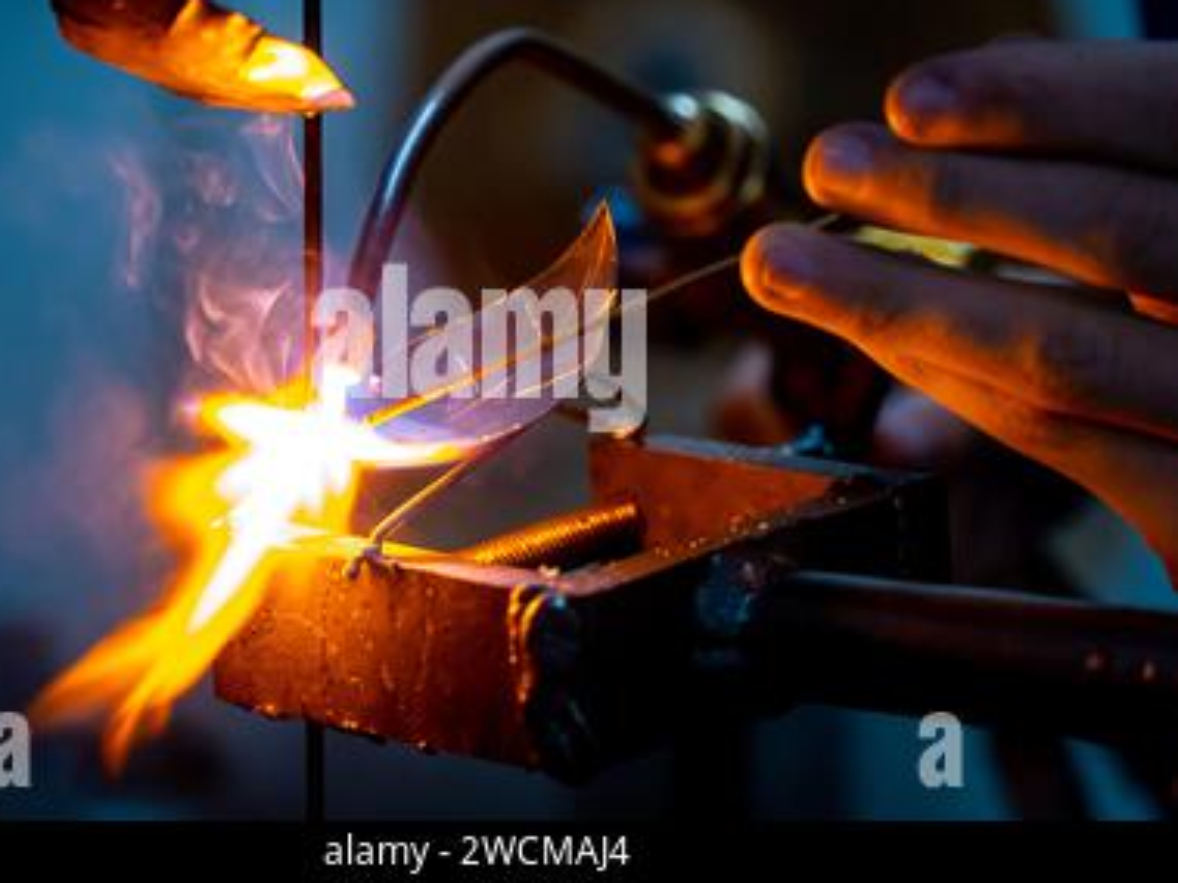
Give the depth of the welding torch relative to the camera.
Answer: In camera coordinates, the welding torch has a depth of 52.0 centimeters.
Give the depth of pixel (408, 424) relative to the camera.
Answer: In camera coordinates, pixel (408, 424) has a depth of 39.6 centimeters.
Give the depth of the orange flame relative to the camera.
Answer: In camera coordinates, the orange flame has a depth of 40.7 centimeters.
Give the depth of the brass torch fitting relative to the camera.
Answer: In camera coordinates, the brass torch fitting has a depth of 51.1 centimeters.
